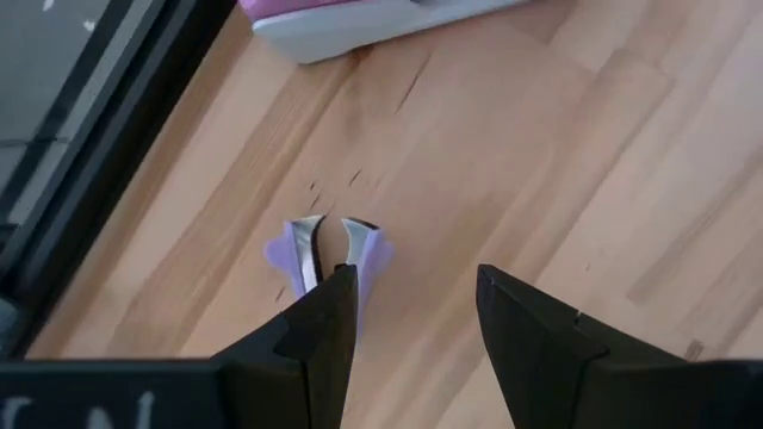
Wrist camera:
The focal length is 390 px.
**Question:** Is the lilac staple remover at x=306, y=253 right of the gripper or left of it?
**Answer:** That's left.

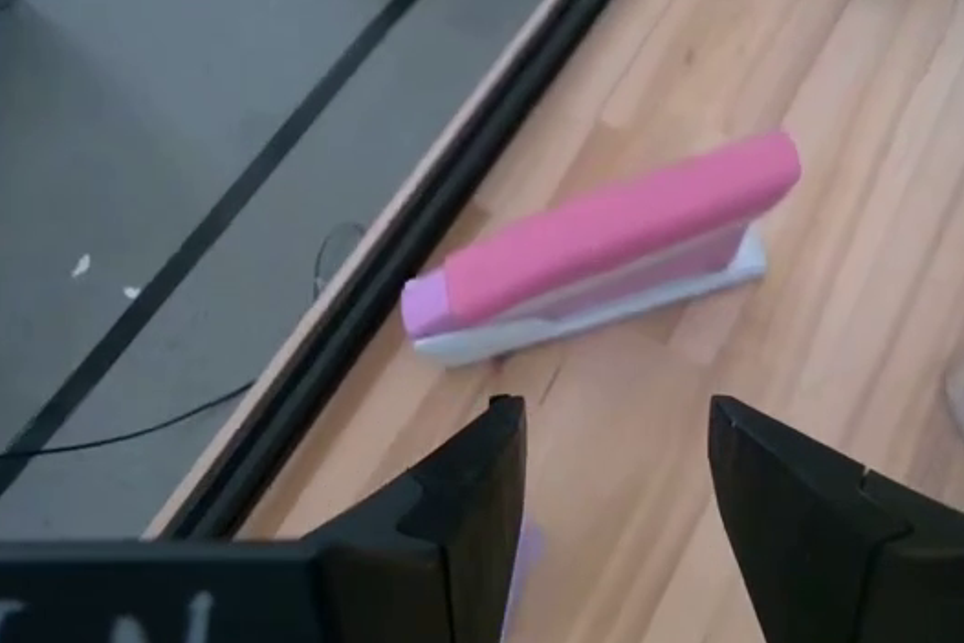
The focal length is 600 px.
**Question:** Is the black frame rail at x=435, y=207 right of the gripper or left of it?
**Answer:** That's left.

